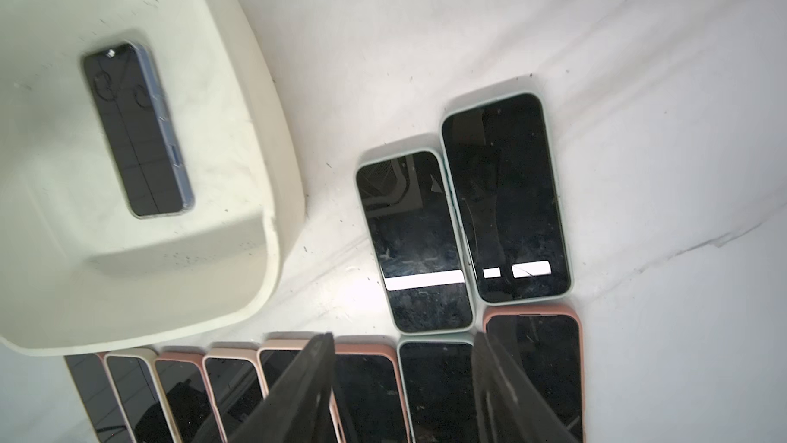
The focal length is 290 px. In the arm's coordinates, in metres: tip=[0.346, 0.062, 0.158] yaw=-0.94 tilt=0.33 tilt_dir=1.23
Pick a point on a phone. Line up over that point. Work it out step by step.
Phone: pixel (119, 70)
Where the gripper would land: (439, 216)
Gap right in the picture ≈ -0.295 m
Gap up in the picture ≈ 0.110 m
Picture right, in the arm's axes = (cos(yaw), sin(yaw)) = (cos(-0.94), sin(-0.94)) = (0.590, -0.808)
Picture up, in the arm's axes = (-sin(yaw), cos(yaw)) = (0.808, 0.590)
Move = gap right * picture right + gap up * picture up = -0.295 * (0.590, -0.808) + 0.110 * (0.808, 0.590) = (-0.085, 0.303) m
Target = tip + move = (0.346, 0.062) + (-0.085, 0.303) = (0.261, 0.365) m
Distance to move = sqrt((-0.085)^2 + 0.303^2) = 0.315 m
Lined up to begin with (within 0.02 m)? 0.315 >= 0.02, so no
